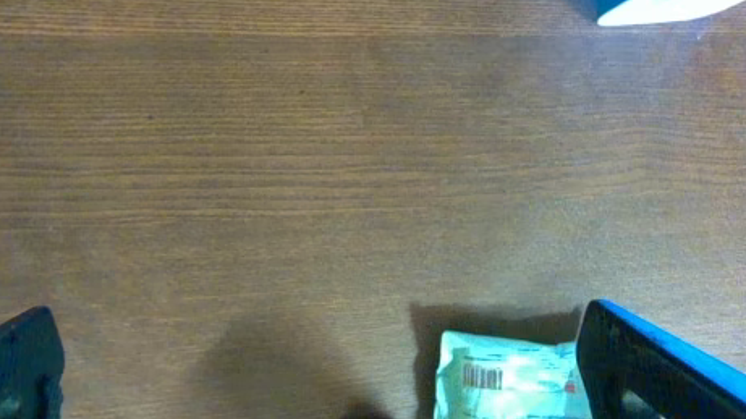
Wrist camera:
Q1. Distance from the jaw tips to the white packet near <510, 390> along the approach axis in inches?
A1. 5.6 inches

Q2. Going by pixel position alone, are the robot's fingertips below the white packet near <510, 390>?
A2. no

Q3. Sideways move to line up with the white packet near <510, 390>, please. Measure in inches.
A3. 4.3 inches right

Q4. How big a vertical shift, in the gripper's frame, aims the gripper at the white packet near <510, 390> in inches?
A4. 7.5 inches down

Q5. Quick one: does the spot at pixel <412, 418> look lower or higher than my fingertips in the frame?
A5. lower

